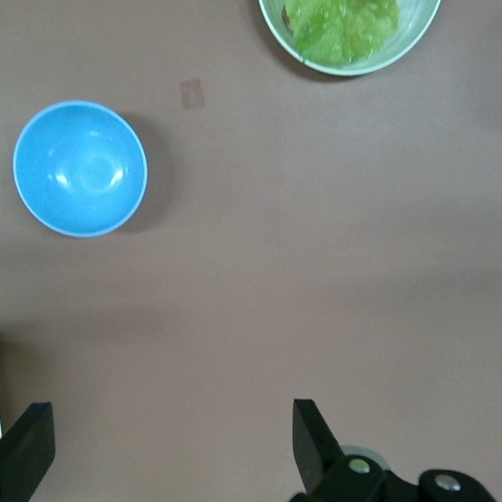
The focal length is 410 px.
<question>the blue bowl near (80, 159) how wide
A rough figure will do. Spell it out.</question>
<answer>fourteen centimetres</answer>
